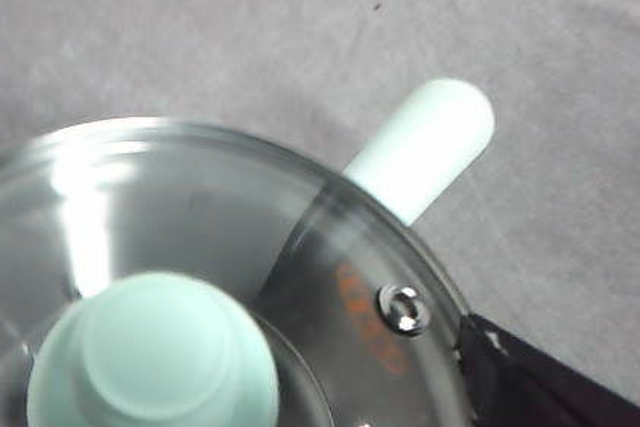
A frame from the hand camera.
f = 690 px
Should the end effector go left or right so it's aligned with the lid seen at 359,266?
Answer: right
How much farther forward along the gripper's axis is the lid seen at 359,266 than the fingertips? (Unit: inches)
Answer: 2.2
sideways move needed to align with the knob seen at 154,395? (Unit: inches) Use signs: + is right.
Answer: -0.5
